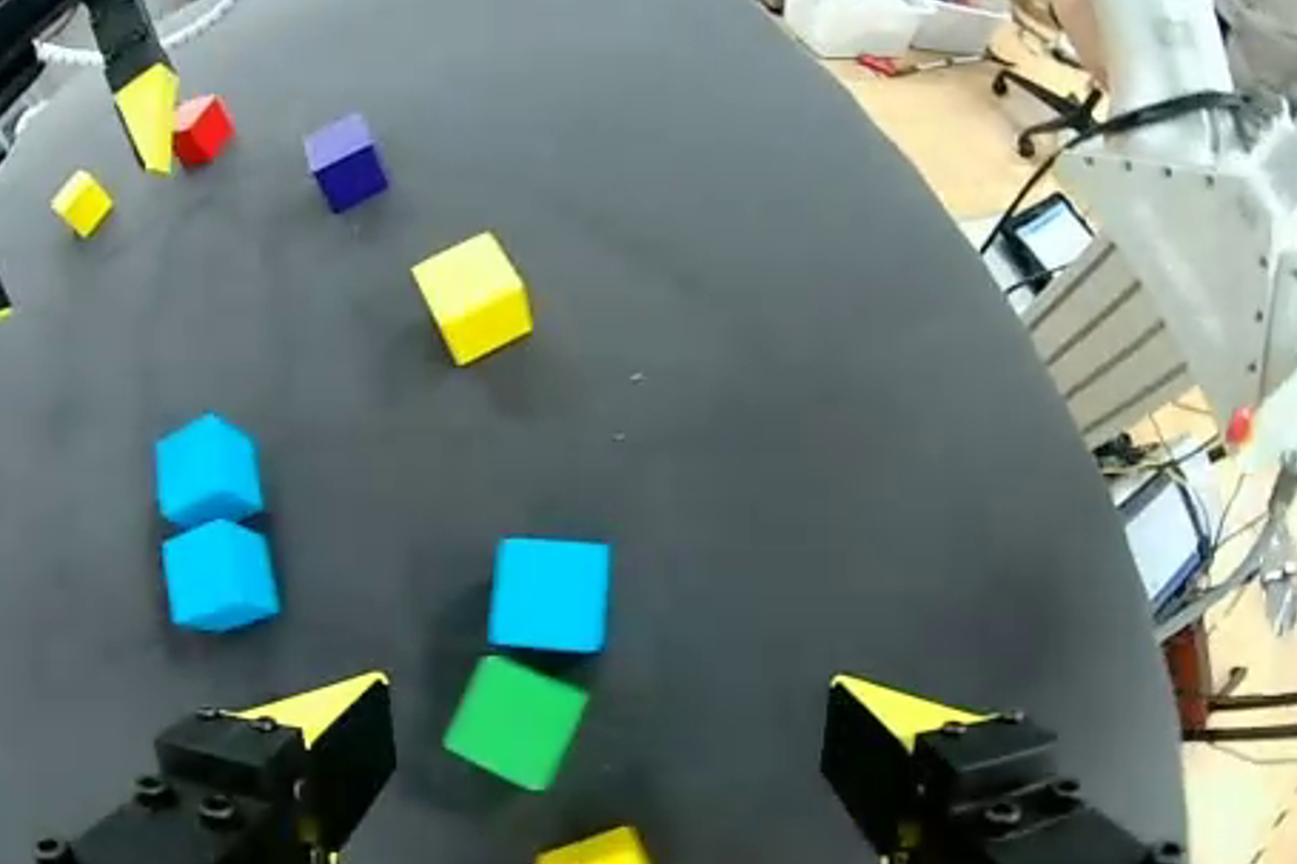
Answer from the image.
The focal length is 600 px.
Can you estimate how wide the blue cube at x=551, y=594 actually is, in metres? Just about 0.031 metres.
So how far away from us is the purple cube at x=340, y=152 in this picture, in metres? Roughly 0.221 metres from the viewpoint.
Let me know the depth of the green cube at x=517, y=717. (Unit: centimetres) Approximately 15.3 centimetres.
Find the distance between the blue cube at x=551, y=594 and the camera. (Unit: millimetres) The depth is 164 millimetres.
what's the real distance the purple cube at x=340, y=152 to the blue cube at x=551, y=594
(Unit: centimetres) They're about 21.0 centimetres apart.
